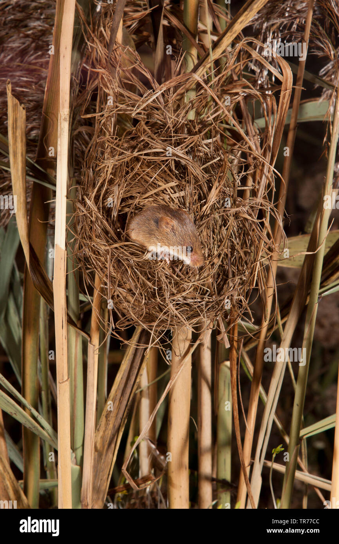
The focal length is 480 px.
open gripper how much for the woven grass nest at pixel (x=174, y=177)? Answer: The physical width of the woven grass nest at pixel (x=174, y=177) comes out to 0.101 meters.
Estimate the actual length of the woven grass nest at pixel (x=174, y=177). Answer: Along its longest axis, the woven grass nest at pixel (x=174, y=177) measures 0.145 meters.
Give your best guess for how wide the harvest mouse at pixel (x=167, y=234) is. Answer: The breadth of the harvest mouse at pixel (x=167, y=234) is about 0.029 meters.
